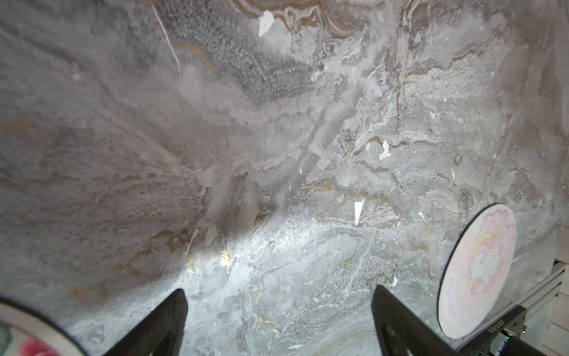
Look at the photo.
How much more forward travel do the fingers need to be level with the pink coaster near (477, 270)? Tell me briefly.
About 11.7 cm, forward only.
Give the lateral move that would center the gripper on the pink coaster near (477, 270). Tell me briefly.
Around 25.4 cm right.
